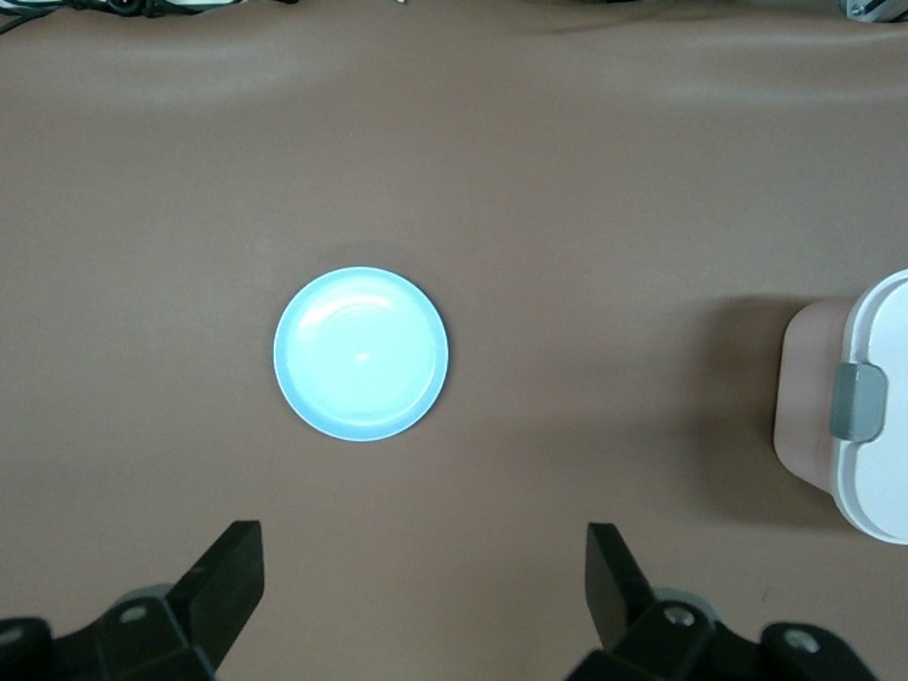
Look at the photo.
Question: how much left or right till im lined up with the light blue plate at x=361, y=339
Report lengths in cm.
Answer: Left: 9.6 centimeters.

Question: Seen from my wrist camera, is the light blue plate above or below my line, and how far? Report lengths in cm.
Answer: Up: 3.2 centimeters.

Question: What forward advance puts the fingertips level with the light blue plate? Report lengths in cm.
Answer: Roughly 43.5 centimeters.

